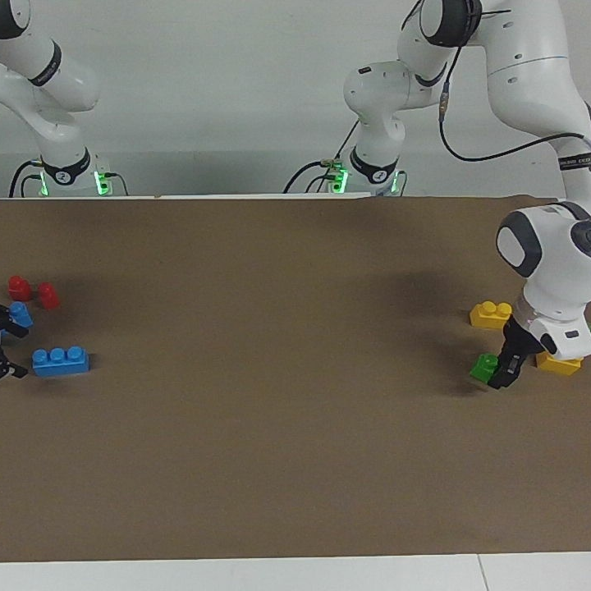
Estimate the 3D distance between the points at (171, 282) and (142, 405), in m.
0.28
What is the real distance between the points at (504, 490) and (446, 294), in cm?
40.5
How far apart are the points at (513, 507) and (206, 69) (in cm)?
145.2
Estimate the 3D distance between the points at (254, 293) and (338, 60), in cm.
98.0
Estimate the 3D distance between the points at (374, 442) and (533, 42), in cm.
67.3
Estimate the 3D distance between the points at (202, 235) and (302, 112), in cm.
86.0
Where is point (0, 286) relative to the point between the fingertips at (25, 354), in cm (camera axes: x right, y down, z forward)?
-11.6, -12.5, 15.5
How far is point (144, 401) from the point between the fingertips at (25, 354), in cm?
23.1
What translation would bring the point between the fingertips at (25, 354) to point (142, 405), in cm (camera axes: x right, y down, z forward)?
21.0, 9.6, 1.1
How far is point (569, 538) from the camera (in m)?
0.81
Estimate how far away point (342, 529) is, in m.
0.81
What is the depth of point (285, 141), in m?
1.89
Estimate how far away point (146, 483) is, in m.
0.85
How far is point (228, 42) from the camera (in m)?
1.56
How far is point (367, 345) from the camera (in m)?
1.01
